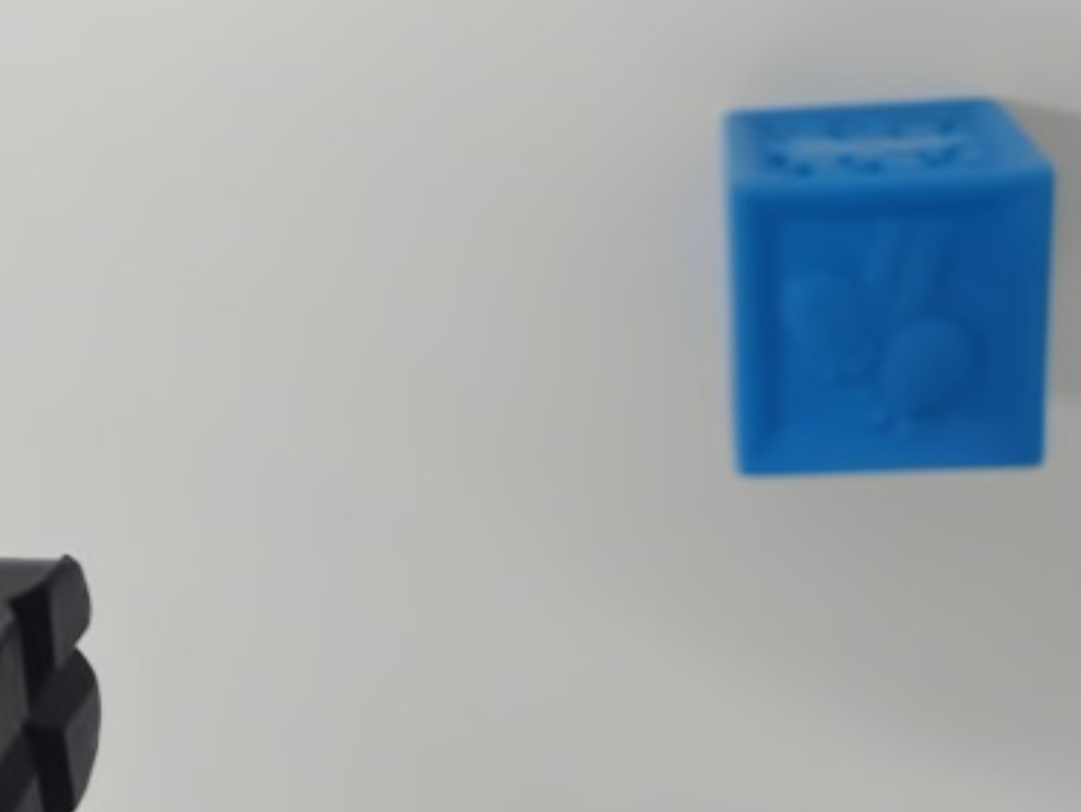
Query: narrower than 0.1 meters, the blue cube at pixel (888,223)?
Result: yes
